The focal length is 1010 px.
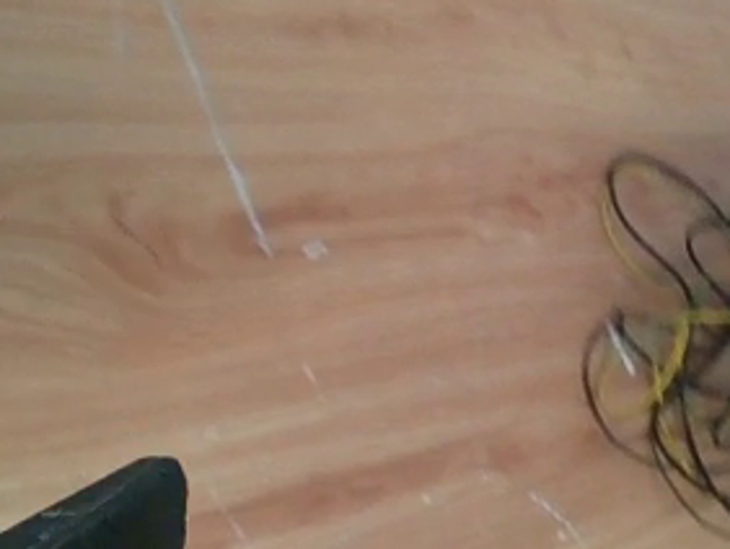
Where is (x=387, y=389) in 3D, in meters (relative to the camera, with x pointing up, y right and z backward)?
(-0.042, 0.008, -0.368)

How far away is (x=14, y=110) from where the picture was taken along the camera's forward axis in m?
0.325

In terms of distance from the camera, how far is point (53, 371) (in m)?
0.304

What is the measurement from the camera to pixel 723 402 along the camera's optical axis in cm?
47.4

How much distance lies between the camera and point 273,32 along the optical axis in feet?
1.286

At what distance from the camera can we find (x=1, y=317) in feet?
0.990

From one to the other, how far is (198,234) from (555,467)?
169 millimetres

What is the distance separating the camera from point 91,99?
1.121 ft

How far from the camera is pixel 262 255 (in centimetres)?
35.7

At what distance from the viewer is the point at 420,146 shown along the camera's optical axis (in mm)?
416

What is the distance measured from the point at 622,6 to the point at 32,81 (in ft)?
1.046

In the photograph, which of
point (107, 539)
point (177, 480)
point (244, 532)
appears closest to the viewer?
point (107, 539)

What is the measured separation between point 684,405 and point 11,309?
29.5 centimetres

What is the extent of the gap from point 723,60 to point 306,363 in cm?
34.8

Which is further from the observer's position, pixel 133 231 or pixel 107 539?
pixel 133 231

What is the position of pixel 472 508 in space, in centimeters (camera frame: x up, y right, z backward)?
(-8.8, 4.0, -37.1)

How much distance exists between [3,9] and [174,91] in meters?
0.057

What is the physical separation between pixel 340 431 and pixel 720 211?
27.5cm

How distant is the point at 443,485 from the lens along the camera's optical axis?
368 millimetres

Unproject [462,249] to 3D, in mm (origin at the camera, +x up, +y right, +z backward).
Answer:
(9, 40, -411)

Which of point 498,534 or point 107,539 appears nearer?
point 107,539

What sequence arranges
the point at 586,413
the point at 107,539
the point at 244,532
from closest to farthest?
the point at 107,539 < the point at 244,532 < the point at 586,413

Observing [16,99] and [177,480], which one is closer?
[177,480]
